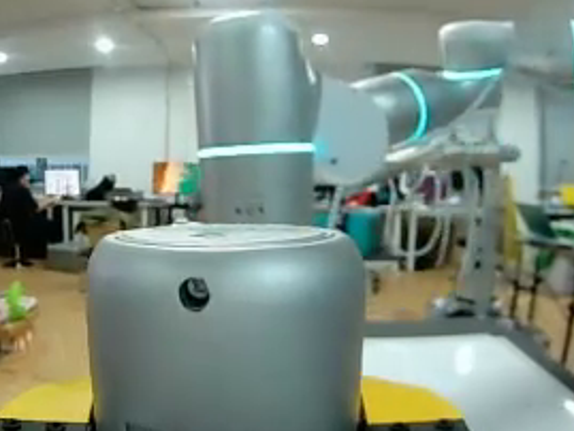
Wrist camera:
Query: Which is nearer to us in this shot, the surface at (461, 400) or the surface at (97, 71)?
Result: surface at (461, 400)
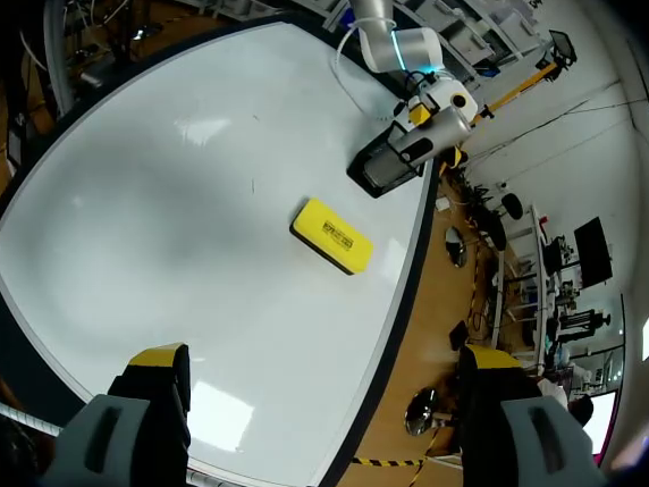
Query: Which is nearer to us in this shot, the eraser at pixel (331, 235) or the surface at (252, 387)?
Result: surface at (252, 387)
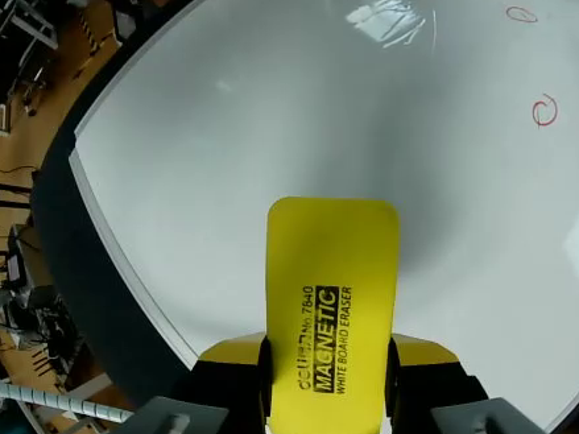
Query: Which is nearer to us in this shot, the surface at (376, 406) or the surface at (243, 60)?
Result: surface at (376, 406)
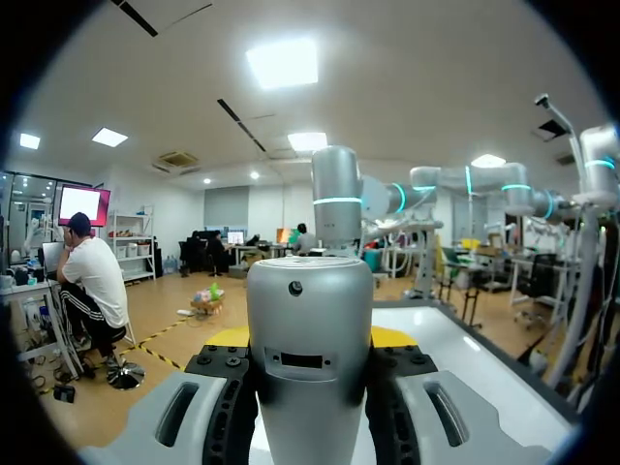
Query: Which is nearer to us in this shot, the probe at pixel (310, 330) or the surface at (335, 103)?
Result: probe at pixel (310, 330)
